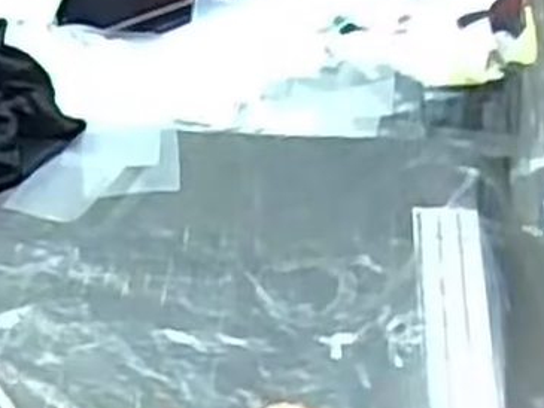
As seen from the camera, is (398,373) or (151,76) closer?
(398,373)

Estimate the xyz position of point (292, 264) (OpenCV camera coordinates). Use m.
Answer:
(0.010, 0.030, 0.566)

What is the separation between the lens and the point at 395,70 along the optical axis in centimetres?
69.5

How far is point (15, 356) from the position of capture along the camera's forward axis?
1.691ft

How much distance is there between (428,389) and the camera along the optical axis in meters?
0.486

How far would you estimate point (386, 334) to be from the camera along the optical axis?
519 millimetres

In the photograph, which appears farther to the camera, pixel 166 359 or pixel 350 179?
pixel 350 179

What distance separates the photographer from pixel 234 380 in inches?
19.81

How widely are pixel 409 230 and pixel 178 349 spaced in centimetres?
13.9

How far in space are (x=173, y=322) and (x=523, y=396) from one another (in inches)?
6.24

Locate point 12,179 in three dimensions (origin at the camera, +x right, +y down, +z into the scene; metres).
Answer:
(-0.141, -0.013, 0.606)

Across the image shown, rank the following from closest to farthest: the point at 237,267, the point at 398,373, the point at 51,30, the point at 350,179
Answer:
1. the point at 398,373
2. the point at 237,267
3. the point at 350,179
4. the point at 51,30

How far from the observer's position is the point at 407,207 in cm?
59.5

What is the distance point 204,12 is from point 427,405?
1.064 ft

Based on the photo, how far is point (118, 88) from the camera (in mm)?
672

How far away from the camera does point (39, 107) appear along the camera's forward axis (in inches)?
24.62

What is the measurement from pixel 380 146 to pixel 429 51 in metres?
0.095

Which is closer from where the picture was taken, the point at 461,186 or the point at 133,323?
the point at 133,323

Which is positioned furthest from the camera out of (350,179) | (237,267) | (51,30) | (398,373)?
(51,30)

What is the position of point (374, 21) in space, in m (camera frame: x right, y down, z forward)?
(0.066, -0.117, 0.721)

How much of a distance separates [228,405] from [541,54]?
1.125ft

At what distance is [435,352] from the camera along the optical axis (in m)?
0.501

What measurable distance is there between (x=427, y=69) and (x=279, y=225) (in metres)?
0.174
